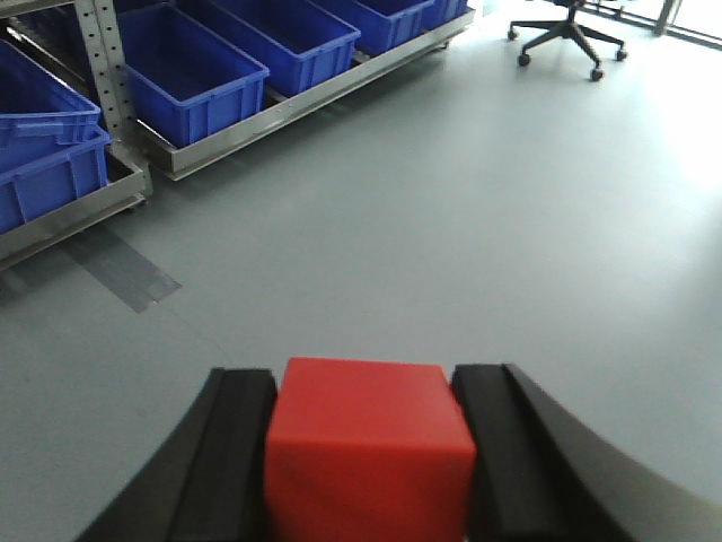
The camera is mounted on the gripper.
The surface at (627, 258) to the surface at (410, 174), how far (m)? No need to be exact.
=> approx. 0.8 m
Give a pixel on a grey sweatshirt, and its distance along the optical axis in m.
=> This photo doesn't show any grey sweatshirt.
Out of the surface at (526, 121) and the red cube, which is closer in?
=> the red cube
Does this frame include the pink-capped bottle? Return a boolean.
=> false
